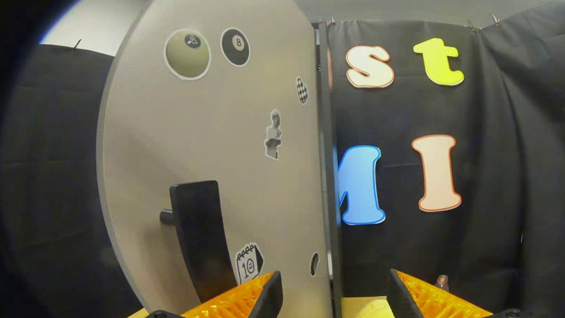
The real-world distance between the spot at pixel (436, 84) and the spot at pixel (370, 161) is approximately seventeen inches.
The direct distance between the spot at pixel (456, 55) and the spot at pixel (372, 275) works out to forty-two inches.
The camera depth at the spot at pixel (471, 191) is twenty-four inches.
In camera coordinates, the spot at pixel (372, 275) has a depth of twenty-seven inches.
The depth of the spot at pixel (456, 55) is twenty-six inches.
The estimated depth of the spot at pixel (445, 261) from the camera is twenty-four inches.
Seen from the camera, the spot at pixel (370, 161) lies at a depth of twenty-nine inches.
